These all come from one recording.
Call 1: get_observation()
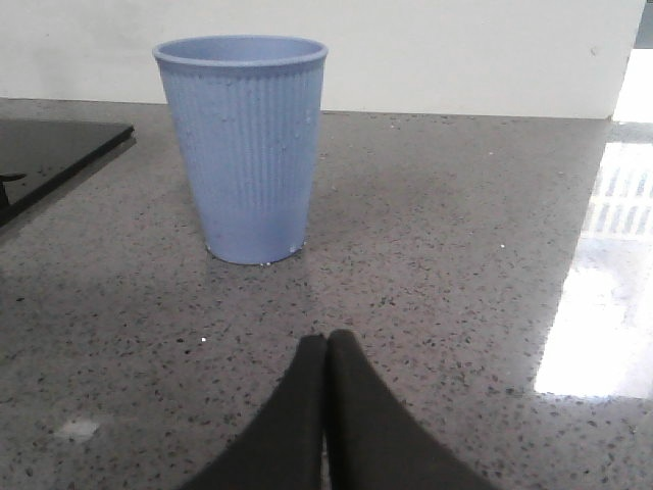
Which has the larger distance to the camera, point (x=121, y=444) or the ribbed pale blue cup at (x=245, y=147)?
the ribbed pale blue cup at (x=245, y=147)
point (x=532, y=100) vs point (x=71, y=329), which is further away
point (x=532, y=100)
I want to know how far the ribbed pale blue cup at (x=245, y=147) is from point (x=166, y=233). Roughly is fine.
4 inches
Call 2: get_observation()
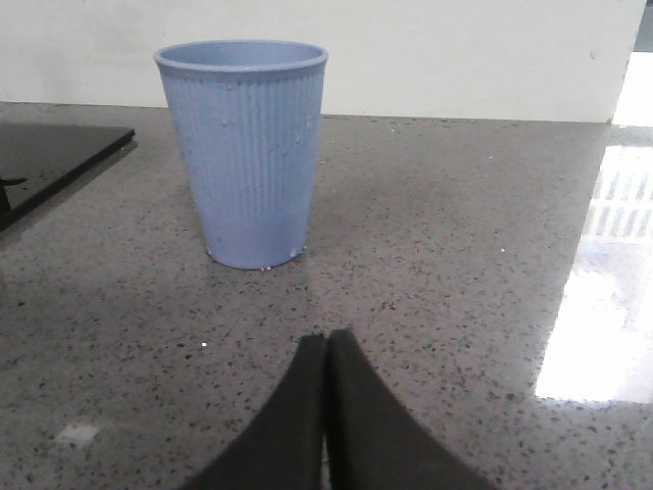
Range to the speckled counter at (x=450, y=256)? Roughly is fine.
11 inches
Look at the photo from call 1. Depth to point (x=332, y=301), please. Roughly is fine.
10 inches
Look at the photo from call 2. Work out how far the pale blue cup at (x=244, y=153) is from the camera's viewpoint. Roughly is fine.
9 inches
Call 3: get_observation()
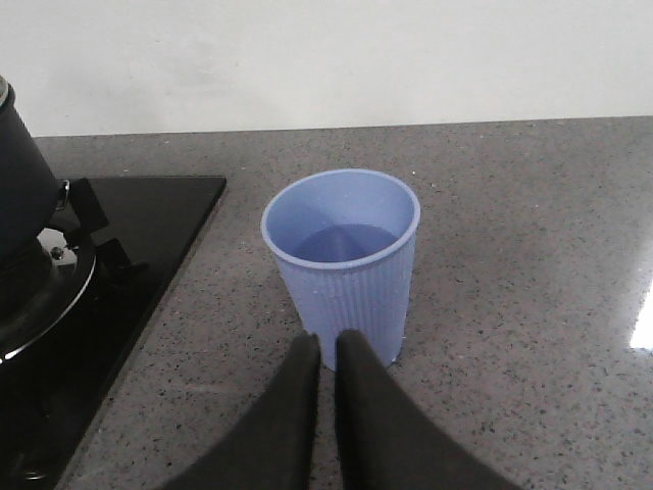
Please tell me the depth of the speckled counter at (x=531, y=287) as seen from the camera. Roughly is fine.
14 inches
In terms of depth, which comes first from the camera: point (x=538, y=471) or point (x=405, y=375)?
point (x=538, y=471)
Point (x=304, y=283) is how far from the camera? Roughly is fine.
10 inches
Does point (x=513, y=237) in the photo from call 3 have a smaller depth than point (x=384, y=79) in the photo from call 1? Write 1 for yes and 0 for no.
1
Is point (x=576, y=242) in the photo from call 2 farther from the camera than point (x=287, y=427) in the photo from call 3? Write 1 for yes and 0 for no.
1
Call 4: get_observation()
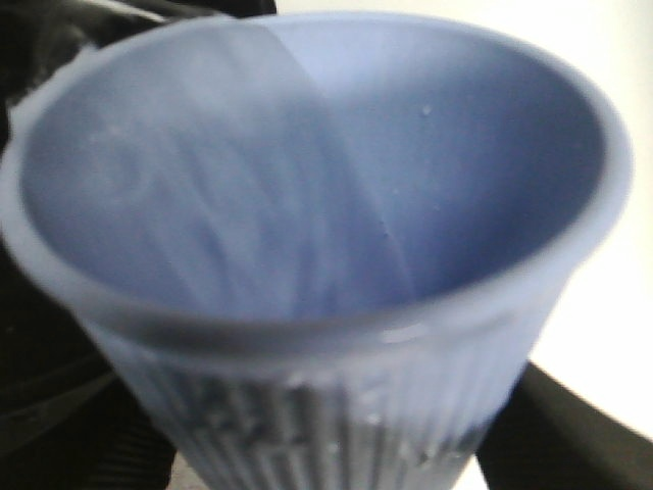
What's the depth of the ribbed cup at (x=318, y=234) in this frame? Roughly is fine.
5 inches
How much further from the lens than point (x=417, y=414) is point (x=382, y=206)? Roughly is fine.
2 inches
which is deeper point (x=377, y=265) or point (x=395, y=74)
point (x=377, y=265)
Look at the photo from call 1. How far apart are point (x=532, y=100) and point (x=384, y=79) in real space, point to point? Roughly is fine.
6 inches
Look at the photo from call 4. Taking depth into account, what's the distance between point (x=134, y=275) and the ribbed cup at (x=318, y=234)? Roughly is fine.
2 inches
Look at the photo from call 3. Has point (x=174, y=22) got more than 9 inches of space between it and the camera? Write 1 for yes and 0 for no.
1
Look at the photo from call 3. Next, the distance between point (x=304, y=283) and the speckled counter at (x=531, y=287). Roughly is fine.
7 inches
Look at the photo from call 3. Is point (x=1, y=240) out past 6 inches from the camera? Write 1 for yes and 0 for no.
1
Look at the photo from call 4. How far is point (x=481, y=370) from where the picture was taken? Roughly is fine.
3 inches
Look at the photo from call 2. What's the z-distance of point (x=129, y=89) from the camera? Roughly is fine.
22 inches
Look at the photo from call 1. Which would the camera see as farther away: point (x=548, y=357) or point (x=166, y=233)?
point (x=166, y=233)
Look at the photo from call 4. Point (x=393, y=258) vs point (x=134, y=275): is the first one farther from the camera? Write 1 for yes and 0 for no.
1
